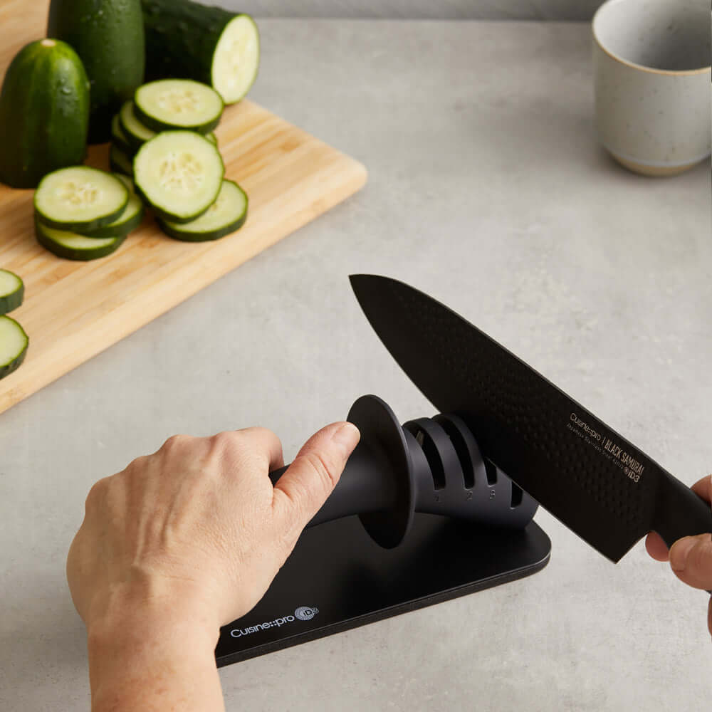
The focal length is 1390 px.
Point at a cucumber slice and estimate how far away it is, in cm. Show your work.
Position in the image: (80, 199)
Edge pixels: (34, 201), (128, 196)
Size in the image = √((128 − 34)² + (201 − 196)²) = 94 px
Physical size ≈ 5.7 cm
Distance from the camera = focal length × physical size / size in the image = 1390 × 5.7 / 94 = 84.3 cm
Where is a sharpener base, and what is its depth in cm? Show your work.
Position in the image: (377, 579)
Edge pixels: (221, 631), (545, 534)
Size in the image = √((545 − 221)² + (631 − 534)²) = 338 px
Physical size ≈ 16.6 cm
Distance from the camera = focal length × physical size / size in the image = 1390 × 16.6 / 338 = 68.3 cm
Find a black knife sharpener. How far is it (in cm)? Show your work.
Position in the image: (395, 535)
Edge pixels: (216, 648), (500, 472)
Size in the image = √((500 − 216)² + (648 − 472)²) = 334 px
Physical size ≈ 16.2 cm
Distance from the camera = focal length × physical size / size in the image = 1390 × 16.2 / 334 = 67.4 cm
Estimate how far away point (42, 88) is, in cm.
85.4
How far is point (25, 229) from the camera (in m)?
0.871
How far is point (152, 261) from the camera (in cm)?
85.0
